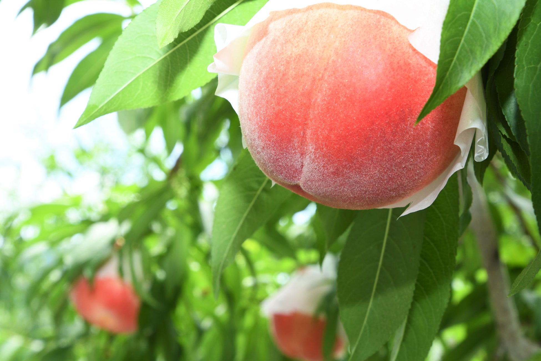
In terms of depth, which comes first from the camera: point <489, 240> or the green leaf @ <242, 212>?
the green leaf @ <242, 212>
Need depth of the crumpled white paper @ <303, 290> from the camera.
27.7 in
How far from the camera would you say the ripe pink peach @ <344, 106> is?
10.7 in
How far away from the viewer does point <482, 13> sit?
10.1 in
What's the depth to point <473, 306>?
26.3 in
